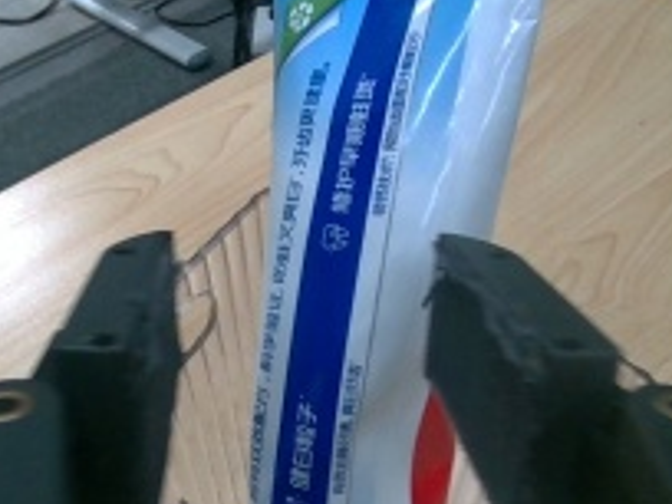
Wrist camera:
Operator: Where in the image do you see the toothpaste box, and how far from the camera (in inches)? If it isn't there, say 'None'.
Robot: 387,238, 5 inches
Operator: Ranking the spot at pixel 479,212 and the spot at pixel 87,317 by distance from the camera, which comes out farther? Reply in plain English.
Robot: Of the spot at pixel 479,212 and the spot at pixel 87,317, the more distant from the viewpoint is the spot at pixel 479,212.
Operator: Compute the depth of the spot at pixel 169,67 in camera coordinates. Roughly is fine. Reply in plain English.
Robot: The spot at pixel 169,67 lies at roughly 60 inches from the camera.
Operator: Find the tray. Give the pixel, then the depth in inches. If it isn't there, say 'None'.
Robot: None
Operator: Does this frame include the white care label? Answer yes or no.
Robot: no
